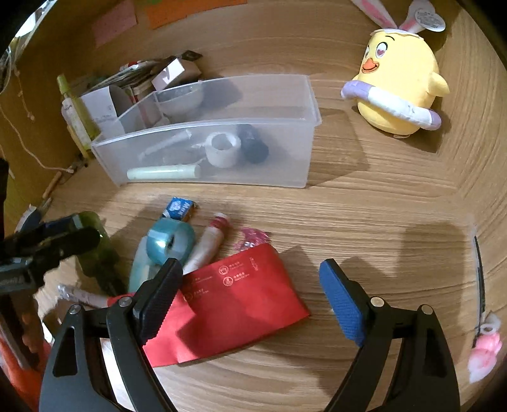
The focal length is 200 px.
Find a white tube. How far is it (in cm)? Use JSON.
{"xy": [203, 252], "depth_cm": 14.4}
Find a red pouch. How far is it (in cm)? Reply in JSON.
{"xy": [233, 302], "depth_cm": 10.1}
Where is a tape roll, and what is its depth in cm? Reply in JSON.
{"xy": [222, 146], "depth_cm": 16.1}
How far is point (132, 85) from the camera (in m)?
0.258
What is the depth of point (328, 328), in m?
0.106
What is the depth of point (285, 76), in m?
0.223
